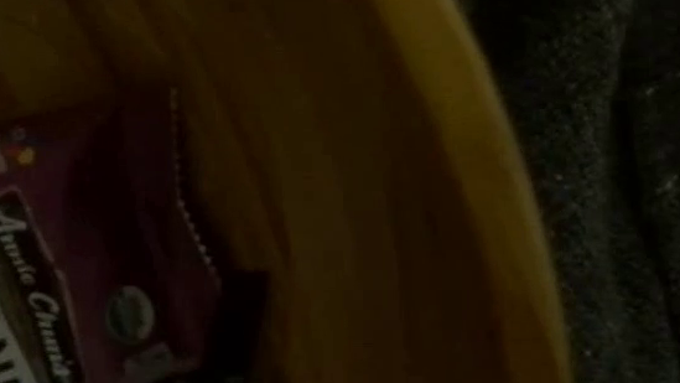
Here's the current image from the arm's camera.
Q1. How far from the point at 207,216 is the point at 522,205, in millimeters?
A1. 127 mm

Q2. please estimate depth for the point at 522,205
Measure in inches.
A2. 3.7 in

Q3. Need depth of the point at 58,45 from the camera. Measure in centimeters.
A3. 20.5 cm

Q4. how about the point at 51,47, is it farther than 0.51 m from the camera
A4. no

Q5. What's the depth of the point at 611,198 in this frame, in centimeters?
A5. 29.1 cm

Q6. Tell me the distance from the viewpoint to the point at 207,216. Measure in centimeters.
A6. 21.0 cm

